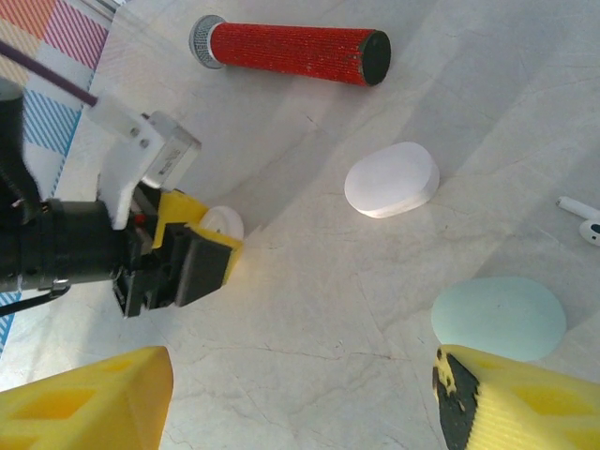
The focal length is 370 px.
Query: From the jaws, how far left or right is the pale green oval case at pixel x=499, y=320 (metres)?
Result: 0.10 meters to the right.
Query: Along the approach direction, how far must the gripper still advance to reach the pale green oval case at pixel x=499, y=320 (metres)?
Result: 0.07 meters.
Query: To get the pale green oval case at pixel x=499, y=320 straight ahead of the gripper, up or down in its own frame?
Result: Down.
